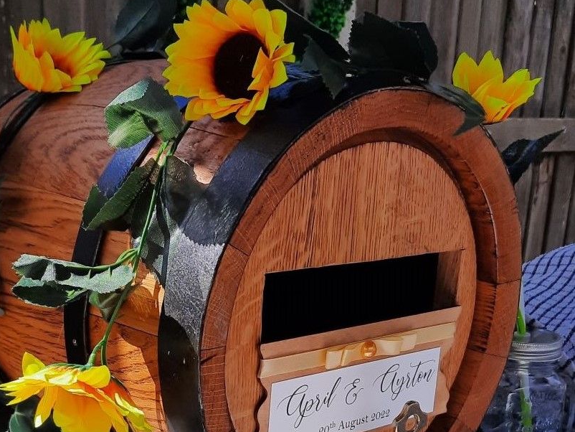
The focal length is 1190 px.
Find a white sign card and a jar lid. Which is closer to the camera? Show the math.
White sign card: at (348, 400), depth: about 85.1 cm
Jar lid: at (536, 346), depth: about 106.3 cm
Compare the depths: 85.1 < 106.3
Answer: white sign card
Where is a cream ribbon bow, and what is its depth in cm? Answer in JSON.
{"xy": [370, 348], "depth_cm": 84.8}
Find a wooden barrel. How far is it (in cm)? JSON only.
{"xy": [279, 280], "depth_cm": 84.0}
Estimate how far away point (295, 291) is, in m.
0.847
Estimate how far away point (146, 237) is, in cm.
77.0
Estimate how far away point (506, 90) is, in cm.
86.7
